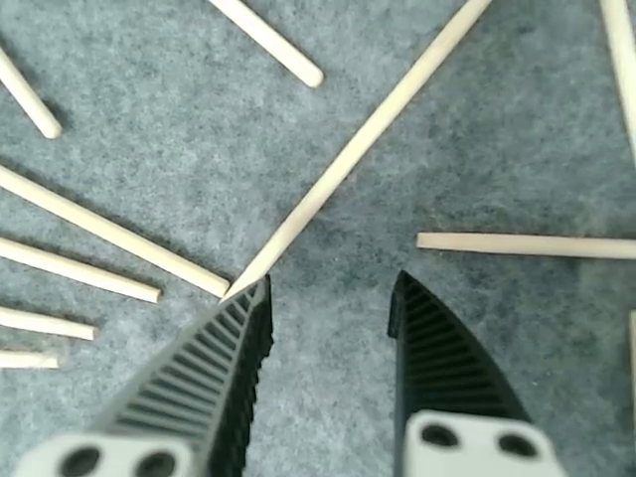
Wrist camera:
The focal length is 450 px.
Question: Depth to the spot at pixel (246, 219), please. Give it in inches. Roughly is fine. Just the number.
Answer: 6

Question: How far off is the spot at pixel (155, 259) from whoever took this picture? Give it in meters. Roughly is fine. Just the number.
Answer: 0.14

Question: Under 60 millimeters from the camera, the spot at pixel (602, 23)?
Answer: no

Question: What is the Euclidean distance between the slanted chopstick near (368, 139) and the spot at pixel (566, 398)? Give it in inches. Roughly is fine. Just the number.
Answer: 4

